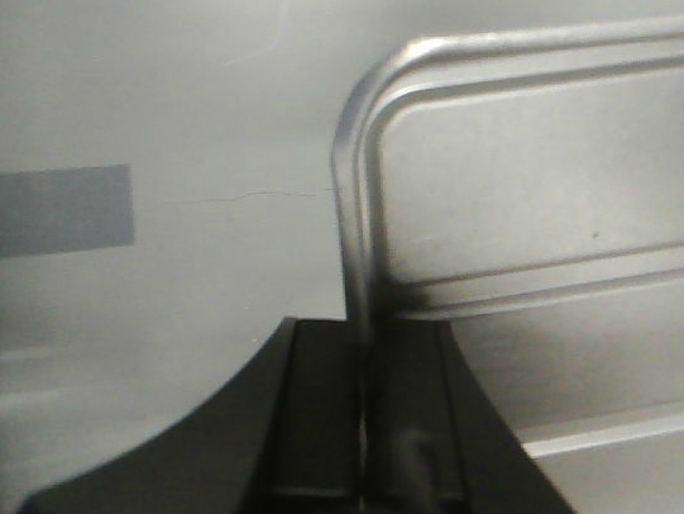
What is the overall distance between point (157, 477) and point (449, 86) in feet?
0.272

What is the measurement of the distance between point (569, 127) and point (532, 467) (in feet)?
0.250

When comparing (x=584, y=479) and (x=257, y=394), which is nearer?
(x=257, y=394)

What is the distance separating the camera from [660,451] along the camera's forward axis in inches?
7.39

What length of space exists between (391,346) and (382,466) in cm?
2.5

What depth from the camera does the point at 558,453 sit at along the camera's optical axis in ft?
0.591

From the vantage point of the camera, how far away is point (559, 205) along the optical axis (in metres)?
0.128

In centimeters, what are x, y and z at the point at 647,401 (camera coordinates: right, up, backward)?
(6.9, -3.3, -14.2)

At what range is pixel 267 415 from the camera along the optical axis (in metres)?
0.081

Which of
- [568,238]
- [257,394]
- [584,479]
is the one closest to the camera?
[257,394]

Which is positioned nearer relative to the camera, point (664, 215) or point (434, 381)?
point (434, 381)

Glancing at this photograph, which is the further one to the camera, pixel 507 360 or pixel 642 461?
pixel 642 461

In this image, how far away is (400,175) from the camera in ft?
0.388

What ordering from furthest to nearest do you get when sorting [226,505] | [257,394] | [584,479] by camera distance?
[584,479]
[257,394]
[226,505]

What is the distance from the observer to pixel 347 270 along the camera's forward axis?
116 millimetres

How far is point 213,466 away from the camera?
68mm

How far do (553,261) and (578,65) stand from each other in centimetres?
3.9

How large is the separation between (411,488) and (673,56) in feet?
0.337

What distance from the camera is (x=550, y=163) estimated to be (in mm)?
126

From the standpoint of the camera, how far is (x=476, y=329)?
0.129 m

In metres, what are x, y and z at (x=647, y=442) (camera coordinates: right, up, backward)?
(0.089, -0.054, -0.183)

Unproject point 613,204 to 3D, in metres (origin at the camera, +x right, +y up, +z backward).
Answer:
(0.057, 0.011, -0.131)
